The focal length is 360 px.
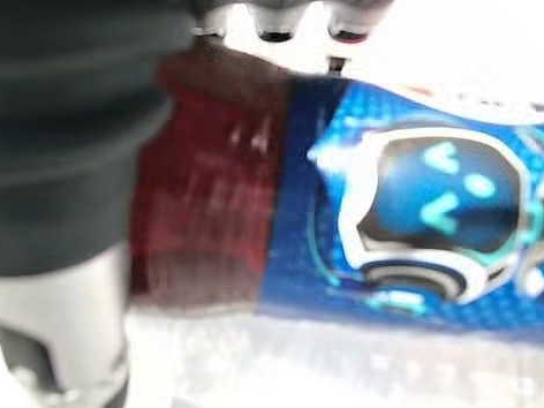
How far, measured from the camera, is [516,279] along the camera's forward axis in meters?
0.09

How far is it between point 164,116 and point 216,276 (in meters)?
0.04

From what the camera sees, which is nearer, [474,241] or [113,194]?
[113,194]

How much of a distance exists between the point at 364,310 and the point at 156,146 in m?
0.07

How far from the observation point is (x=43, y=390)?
7.3 centimetres

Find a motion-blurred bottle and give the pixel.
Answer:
(391, 217)

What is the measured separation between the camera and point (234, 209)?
0.277 feet

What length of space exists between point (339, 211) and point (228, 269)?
0.03 m

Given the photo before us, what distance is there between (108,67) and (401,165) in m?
0.06

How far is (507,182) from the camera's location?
87 mm

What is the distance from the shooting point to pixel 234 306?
9.3cm

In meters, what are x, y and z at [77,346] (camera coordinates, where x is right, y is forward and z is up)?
(-0.039, 0.069, -0.029)

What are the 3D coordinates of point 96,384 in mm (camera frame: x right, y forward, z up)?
(-40, 77, -41)

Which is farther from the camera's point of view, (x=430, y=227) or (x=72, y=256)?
(x=430, y=227)

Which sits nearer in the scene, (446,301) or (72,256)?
(72,256)

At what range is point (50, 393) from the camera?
7.4 centimetres

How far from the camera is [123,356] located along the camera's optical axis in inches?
3.25

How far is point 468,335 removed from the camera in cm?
10.2
